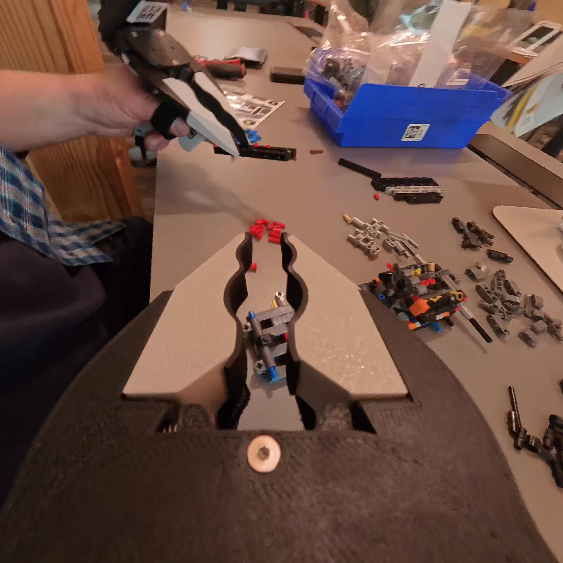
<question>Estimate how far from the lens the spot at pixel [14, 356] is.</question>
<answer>18.2 cm</answer>
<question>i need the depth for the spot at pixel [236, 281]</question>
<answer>10.0 cm</answer>
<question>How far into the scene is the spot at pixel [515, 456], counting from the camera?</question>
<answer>21.1 cm</answer>
